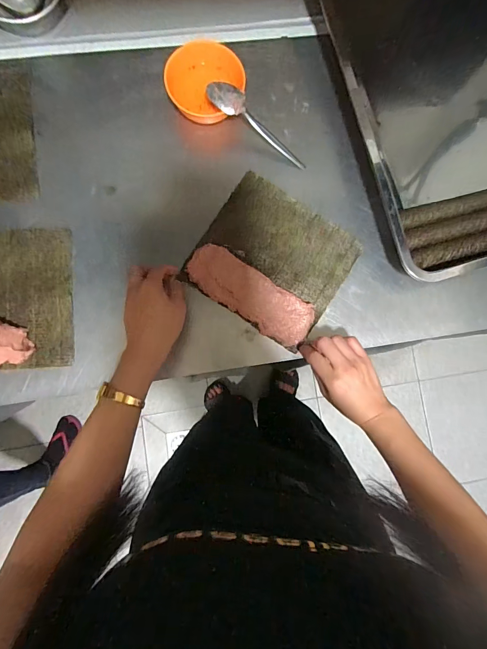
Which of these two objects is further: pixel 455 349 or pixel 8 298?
pixel 455 349

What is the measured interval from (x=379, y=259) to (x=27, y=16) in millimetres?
591

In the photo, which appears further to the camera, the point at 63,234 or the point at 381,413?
the point at 63,234

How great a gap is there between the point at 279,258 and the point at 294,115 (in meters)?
0.218

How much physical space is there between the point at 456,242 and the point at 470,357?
1053 millimetres

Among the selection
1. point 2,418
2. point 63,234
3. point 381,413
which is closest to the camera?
point 381,413

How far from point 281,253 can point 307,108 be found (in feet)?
0.741

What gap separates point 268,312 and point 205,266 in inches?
4.19

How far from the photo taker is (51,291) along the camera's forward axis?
460 millimetres

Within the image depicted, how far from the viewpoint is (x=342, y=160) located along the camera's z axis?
1.681 feet

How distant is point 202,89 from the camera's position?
1.564ft

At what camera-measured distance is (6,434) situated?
47.99 inches

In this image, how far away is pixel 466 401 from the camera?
1.334 m

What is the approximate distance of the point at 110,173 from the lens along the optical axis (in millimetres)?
478

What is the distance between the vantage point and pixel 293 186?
19.77 inches

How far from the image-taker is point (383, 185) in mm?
458

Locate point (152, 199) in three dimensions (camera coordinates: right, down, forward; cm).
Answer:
(-12.7, -17.4, 48.3)

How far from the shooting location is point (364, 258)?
1.641 ft

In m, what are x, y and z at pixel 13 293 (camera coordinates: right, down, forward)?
(-0.303, -0.041, 0.456)

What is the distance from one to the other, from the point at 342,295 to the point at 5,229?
1.541 feet

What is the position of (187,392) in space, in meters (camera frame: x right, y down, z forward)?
(-0.202, 0.248, 1.260)

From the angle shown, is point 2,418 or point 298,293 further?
point 2,418

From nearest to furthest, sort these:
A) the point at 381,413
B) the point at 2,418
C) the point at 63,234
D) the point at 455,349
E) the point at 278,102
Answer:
the point at 381,413, the point at 63,234, the point at 278,102, the point at 2,418, the point at 455,349
